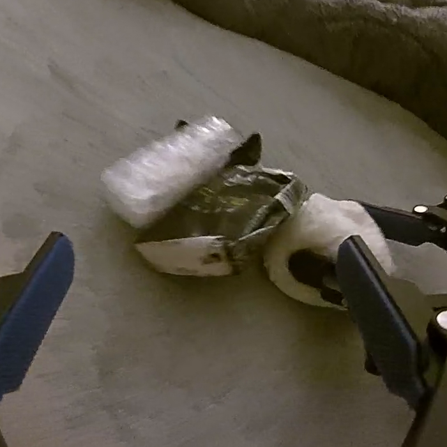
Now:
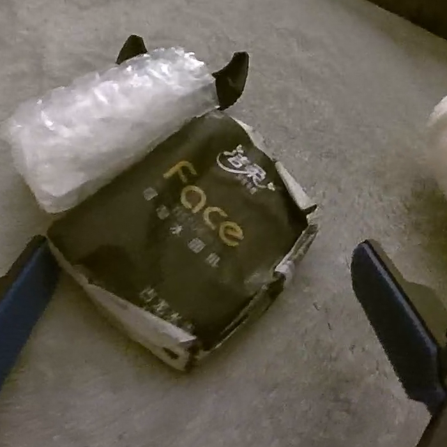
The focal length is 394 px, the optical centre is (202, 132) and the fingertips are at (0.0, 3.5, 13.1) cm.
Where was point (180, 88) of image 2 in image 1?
[220, 149]
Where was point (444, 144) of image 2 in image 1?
[397, 199]
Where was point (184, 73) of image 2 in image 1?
[223, 137]
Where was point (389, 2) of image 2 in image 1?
[355, 76]
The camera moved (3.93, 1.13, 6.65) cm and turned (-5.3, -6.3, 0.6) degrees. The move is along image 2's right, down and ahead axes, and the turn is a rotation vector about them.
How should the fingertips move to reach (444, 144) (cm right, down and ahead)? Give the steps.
In image 1: (397, 199)
Lens distortion: too large to triangulate
Depth by eye ~ 12.6 cm
Right of the camera ~ 8.9 cm
Down from the camera ~ 0.4 cm
Offset = (right, down, depth) - fingertips = (8.9, 0.4, 12.6) - (0.0, 3.5, 13.1) = (8.9, -3.1, -0.5) cm
Is that point where the fingertips would close? no
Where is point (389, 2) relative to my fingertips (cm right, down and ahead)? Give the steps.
In image 1: (355, 76)
Lens distortion: too large to triangulate
Depth by eye ~ 25.7 cm
Right of the camera ~ 13.9 cm
Down from the camera ~ -9.7 cm
Offset = (right, down, depth) - fingertips = (13.9, -9.7, 25.7) - (0.0, 3.5, 13.1) = (13.9, -13.2, 12.6) cm
Is that point where the fingertips would close? no
